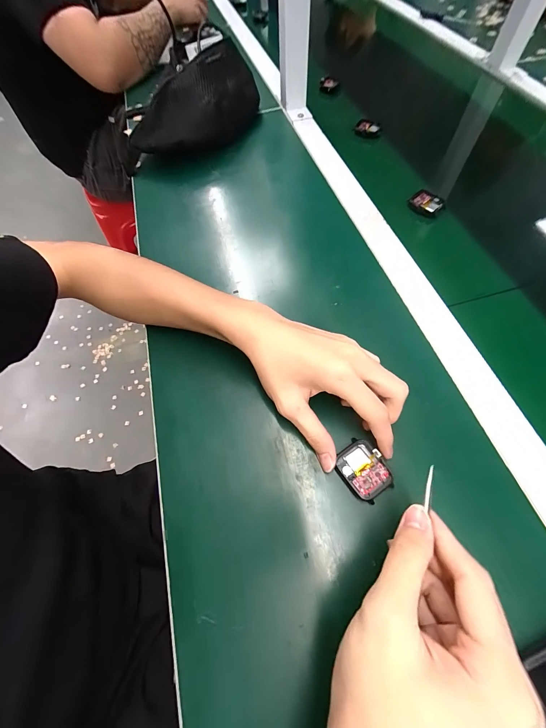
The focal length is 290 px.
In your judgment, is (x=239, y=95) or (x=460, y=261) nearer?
(x=239, y=95)

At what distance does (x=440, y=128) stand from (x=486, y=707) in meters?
0.99

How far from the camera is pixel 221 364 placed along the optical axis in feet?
1.00

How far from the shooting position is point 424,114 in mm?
711

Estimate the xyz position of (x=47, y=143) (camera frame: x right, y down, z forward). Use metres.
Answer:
(-0.680, -0.664, 0.859)

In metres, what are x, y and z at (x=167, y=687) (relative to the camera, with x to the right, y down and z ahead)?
(-0.117, 0.357, 0.315)

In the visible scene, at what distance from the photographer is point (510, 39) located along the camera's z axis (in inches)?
20.46

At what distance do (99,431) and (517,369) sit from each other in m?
1.34

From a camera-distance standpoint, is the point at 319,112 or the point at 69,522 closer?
the point at 69,522

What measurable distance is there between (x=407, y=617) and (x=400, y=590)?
0.037 ft

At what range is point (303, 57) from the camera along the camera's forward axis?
442mm

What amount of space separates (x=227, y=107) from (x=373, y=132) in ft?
0.85

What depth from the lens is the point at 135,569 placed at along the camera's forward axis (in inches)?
15.23

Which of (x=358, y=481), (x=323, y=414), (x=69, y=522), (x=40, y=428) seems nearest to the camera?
(x=358, y=481)

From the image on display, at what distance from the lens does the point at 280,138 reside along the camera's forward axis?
1.701 feet

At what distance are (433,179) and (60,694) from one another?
45.38 inches

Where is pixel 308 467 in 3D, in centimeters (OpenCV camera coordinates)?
(3.2, 9.3, 25.7)

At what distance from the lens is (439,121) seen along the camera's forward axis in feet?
2.29

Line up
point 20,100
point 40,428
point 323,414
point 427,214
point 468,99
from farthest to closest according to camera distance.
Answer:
point 40,428 > point 20,100 > point 468,99 > point 427,214 > point 323,414

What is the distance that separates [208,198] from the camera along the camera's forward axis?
0.44 metres

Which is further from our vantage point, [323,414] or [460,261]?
[460,261]

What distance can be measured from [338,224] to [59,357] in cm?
129.9

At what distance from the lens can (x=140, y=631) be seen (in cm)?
34.9
